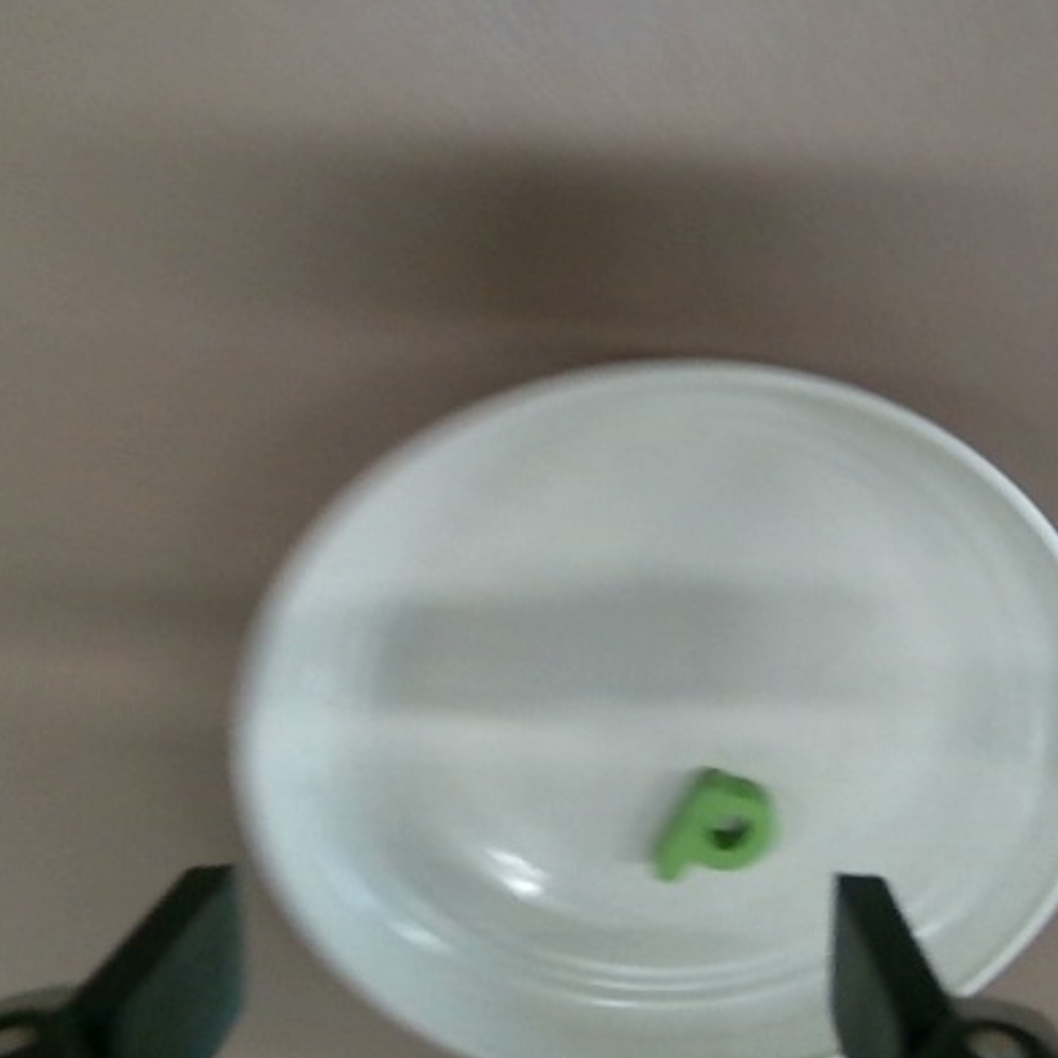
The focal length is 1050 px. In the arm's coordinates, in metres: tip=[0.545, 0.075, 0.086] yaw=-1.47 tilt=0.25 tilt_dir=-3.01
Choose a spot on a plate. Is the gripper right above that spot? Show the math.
Plate: at (629, 580)
Where the gripper would land: (561, 635)
Gap right in the picture ≈ 0.016 m
Gap up in the picture ≈ 0.015 m
Picture right, in the arm's axes = (cos(yaw), sin(yaw)) = (cos(-1.47), sin(-1.47)) = (0.101, -0.995)
Picture up, in the arm's axes = (-sin(yaw), cos(yaw)) = (0.995, 0.101)
Move = gap right × picture right + gap up × picture up = 0.016 × (0.101, -0.995) + 0.015 × (0.995, 0.101) = (0.017, -0.014) m
New position = tip + move = (0.545, 0.075) + (0.017, -0.014) = (0.562, 0.061) m
Distance to move = √(0.017² + (-0.014)²) = 0.022 m
Lined up (within 0.02 m)? 0.022 ≥ 0.02, so no
